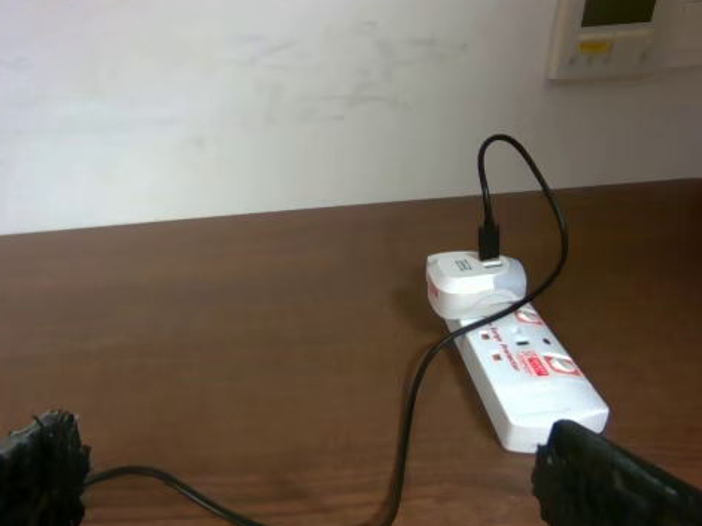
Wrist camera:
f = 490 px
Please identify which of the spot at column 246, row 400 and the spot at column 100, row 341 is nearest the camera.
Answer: the spot at column 246, row 400
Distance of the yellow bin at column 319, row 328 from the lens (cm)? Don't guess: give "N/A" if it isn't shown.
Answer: N/A
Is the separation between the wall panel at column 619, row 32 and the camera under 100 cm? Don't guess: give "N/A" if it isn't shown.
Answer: yes
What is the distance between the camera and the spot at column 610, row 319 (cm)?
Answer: 40.9 cm
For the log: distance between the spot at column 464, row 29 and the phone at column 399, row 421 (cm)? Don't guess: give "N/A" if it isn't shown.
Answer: N/A
